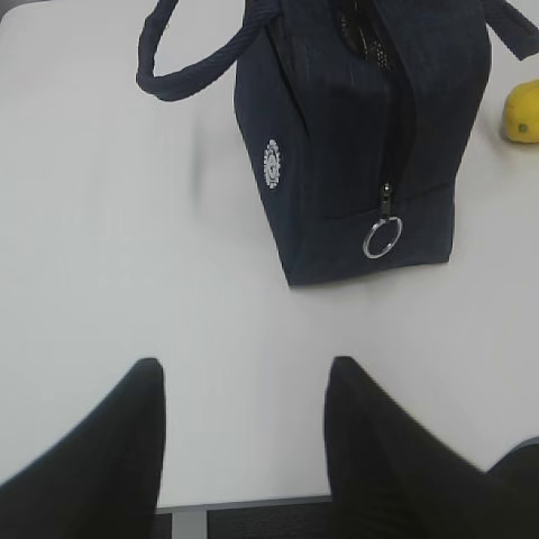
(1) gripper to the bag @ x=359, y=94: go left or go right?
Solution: right
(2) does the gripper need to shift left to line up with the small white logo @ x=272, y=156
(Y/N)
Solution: N
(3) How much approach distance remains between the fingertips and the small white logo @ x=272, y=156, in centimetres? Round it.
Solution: 22
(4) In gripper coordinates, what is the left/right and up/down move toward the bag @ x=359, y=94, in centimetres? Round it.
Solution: right by 5; up by 5
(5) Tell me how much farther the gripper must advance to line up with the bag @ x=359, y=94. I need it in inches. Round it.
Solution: 6
